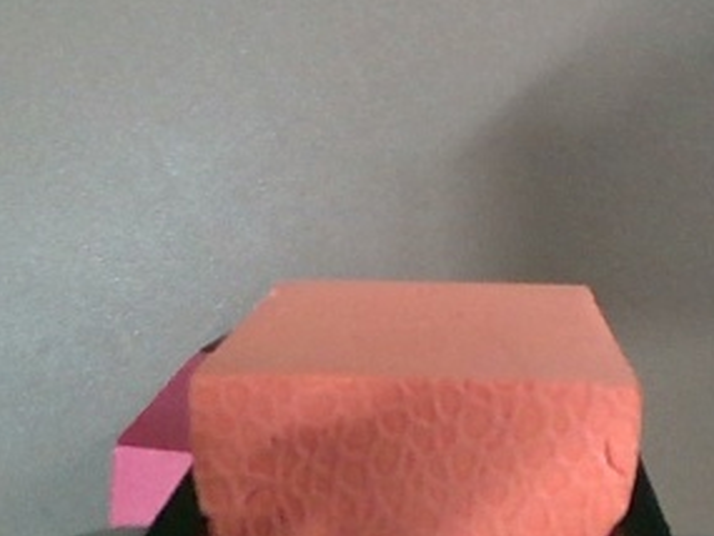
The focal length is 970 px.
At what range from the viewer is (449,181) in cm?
25.8

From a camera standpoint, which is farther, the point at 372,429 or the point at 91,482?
the point at 91,482

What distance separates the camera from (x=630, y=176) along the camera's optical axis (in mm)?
250

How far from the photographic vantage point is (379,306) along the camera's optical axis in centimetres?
16.3

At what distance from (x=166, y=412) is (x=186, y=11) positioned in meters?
0.102

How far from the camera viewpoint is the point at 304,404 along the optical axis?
129mm

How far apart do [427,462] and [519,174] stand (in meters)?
0.140

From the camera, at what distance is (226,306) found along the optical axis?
277mm

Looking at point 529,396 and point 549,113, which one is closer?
point 529,396

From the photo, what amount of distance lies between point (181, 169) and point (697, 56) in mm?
141

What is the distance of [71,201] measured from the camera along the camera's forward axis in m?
0.276

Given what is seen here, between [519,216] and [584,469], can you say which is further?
[519,216]

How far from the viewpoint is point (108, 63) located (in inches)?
10.41

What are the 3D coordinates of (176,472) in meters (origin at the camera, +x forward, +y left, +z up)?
(0.225, 0.038, -0.044)

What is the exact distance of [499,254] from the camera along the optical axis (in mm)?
261

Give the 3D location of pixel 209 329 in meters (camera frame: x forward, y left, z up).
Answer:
(0.279, 0.040, -0.016)

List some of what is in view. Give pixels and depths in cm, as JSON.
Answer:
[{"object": "pink block", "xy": [154, 469], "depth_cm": 22.6}, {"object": "red-orange matte foam cube", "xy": [417, 499], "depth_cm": 12.9}]

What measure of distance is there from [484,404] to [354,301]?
0.152 feet
